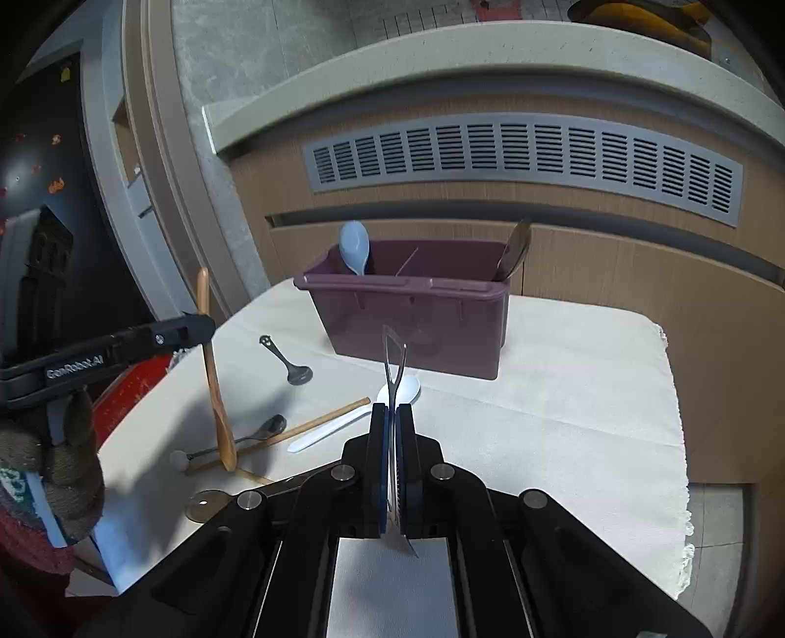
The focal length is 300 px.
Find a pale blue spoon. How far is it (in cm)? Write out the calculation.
Position in the image: (353, 240)
Edge pixels: (339, 247), (369, 247)
Apparent span = 369 - 339 = 30 px
True span ~ 3.2 cm
Distance = focal length * true span / apparent span = 300 * 3.2 / 30 = 32.0 cm
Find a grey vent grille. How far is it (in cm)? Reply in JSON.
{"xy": [508, 147], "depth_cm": 26.4}
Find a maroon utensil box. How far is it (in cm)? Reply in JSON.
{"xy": [434, 291], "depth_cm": 21.4}
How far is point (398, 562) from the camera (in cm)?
15.6
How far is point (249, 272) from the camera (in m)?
0.562
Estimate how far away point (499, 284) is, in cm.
19.9
